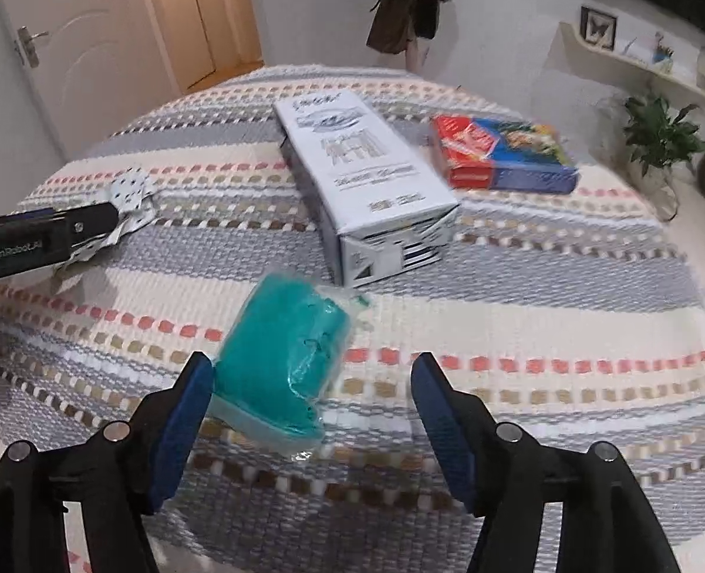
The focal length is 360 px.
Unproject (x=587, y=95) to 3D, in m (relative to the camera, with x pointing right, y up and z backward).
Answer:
(1.157, 0.880, -1.277)

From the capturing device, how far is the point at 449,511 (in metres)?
0.107

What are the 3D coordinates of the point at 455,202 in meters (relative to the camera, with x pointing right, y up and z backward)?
(0.043, 0.034, -0.143)

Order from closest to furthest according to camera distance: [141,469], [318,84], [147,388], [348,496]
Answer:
[141,469] < [348,496] < [147,388] < [318,84]

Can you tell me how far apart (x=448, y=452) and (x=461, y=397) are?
1.6 cm

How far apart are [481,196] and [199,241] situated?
164mm

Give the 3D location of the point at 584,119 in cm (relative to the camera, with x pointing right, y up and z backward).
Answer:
(117.8, 79.5, -137.7)

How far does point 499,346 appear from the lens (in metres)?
0.145

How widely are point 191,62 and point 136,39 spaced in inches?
38.71

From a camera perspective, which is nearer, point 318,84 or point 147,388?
point 147,388

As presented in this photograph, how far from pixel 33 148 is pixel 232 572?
5.589ft

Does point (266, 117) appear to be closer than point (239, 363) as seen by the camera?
No

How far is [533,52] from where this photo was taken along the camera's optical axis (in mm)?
1209

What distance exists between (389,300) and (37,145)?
1.688 m

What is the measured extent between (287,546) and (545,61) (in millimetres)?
1804

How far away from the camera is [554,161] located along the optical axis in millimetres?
190

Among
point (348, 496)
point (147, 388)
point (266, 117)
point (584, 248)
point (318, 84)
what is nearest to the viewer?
point (348, 496)

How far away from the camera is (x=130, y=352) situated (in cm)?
14.4

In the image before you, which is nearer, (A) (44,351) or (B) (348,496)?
(B) (348,496)

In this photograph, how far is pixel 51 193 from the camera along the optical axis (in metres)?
0.235

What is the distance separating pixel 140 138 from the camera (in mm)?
270

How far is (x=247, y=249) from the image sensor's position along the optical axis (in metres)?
0.181

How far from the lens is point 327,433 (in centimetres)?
12.7
